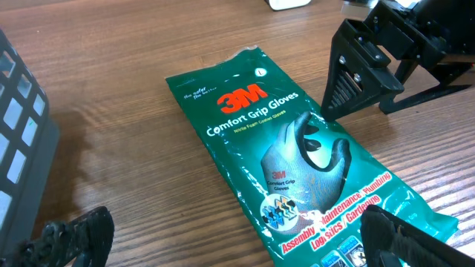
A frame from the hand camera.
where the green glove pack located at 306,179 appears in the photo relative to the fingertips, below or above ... above
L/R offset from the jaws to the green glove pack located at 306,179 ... 2.4 inches right
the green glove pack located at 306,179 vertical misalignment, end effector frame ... 2.3 inches down
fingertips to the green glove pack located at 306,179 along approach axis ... 4.1 inches
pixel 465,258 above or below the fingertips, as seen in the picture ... below
